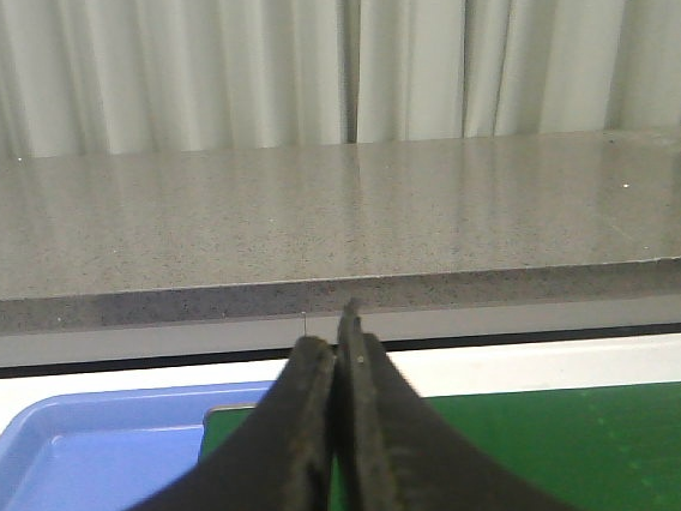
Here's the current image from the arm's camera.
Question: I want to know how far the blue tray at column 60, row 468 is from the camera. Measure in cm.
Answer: roughly 51.1 cm

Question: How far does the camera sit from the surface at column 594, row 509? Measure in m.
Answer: roughly 0.370 m

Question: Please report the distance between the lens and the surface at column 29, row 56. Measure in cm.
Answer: roughly 109.9 cm

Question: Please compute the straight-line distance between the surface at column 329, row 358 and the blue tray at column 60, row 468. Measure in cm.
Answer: roughly 49.1 cm

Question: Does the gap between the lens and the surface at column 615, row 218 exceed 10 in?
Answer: yes

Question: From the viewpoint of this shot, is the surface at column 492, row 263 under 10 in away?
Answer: no

